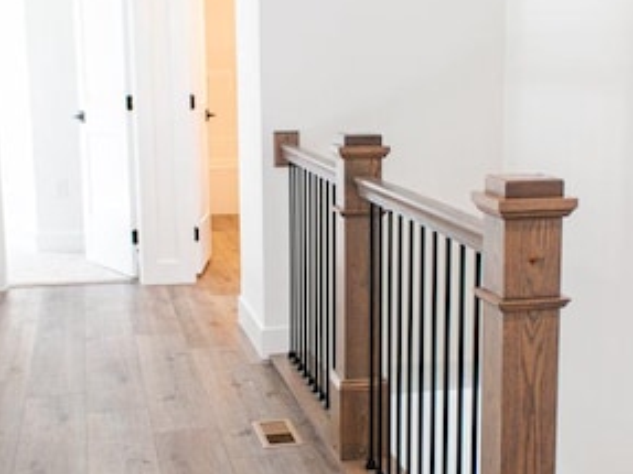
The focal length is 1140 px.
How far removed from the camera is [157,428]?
406cm

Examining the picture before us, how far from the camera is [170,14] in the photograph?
6.60 metres

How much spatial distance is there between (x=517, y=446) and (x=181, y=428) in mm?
1997

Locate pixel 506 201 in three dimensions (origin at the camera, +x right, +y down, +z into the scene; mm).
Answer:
(361, -67, 2164)

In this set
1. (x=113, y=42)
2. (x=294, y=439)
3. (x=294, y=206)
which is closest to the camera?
(x=294, y=439)

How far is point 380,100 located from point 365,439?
1889 mm

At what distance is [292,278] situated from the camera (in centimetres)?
481

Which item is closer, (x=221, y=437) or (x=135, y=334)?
(x=221, y=437)

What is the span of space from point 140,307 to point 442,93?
2.03 meters

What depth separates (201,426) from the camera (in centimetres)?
408

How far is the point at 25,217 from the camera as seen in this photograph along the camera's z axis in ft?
29.5

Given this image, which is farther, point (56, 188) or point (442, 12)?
point (56, 188)

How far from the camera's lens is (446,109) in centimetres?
520

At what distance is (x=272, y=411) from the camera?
4.24 m

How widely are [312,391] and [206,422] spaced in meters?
0.48

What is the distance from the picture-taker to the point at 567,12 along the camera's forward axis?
465cm

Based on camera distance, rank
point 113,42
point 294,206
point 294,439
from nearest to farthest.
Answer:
point 294,439
point 294,206
point 113,42

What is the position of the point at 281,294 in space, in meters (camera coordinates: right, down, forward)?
(-0.15, 0.26, 5.08)

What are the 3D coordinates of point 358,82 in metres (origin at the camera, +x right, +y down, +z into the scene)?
(0.19, -0.68, 5.07)

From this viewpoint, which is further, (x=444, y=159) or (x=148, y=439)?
(x=444, y=159)

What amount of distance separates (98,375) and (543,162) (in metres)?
2.10

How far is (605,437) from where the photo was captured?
4.39 meters

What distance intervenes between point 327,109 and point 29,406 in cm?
178
